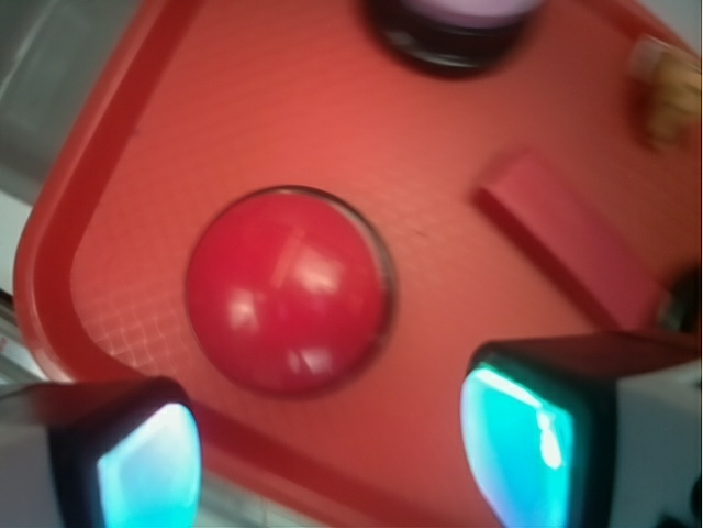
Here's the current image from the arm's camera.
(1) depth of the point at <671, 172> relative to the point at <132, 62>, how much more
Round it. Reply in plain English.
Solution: The gap is 0.02 m.
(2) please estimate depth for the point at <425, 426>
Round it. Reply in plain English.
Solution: It's about 0.15 m away.
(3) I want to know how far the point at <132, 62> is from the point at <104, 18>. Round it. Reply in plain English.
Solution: Close to 0.05 m.
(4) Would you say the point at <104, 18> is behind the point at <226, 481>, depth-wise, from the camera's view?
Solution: Yes.
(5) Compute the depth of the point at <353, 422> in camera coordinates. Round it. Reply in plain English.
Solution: Depth: 0.15 m.
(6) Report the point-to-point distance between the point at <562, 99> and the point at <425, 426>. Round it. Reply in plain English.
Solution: Straight line: 0.16 m.
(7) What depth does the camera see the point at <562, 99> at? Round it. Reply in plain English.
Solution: The depth is 0.16 m.
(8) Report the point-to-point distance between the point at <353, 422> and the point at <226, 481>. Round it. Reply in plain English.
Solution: Roughly 0.06 m in a straight line.
